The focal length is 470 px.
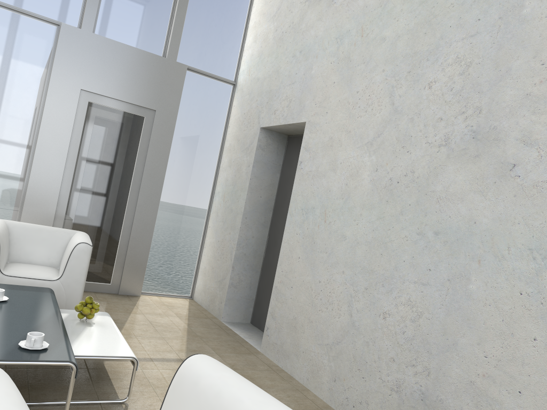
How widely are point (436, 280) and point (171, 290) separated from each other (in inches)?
147

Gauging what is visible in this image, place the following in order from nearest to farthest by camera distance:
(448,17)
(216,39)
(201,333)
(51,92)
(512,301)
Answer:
(512,301), (448,17), (201,333), (51,92), (216,39)

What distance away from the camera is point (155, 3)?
5.32 meters

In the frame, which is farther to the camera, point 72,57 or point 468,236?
point 72,57

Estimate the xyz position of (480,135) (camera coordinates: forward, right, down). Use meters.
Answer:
(2.63, 1.15, -0.39)

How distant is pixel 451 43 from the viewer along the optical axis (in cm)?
294

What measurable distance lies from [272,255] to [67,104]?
2632mm

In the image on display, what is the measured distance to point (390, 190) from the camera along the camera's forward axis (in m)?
3.17

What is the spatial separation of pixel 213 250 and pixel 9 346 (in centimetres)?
335

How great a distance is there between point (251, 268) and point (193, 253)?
99 centimetres

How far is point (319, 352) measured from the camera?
3.51m

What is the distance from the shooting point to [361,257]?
3299mm

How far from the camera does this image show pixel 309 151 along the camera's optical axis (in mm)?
4126

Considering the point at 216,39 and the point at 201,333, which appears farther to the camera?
the point at 216,39

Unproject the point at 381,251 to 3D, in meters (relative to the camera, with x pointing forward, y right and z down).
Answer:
(3.14, 0.72, 0.31)

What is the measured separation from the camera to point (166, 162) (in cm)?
542

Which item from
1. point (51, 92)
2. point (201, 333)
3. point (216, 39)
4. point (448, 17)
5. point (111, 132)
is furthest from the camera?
point (216, 39)

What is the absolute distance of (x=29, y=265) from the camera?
13.2 ft

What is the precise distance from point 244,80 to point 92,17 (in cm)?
176

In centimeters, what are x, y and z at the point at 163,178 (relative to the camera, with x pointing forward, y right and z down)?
(541, -126, -30)

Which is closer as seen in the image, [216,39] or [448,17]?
[448,17]

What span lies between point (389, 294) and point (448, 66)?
1472 mm

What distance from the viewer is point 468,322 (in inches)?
98.0
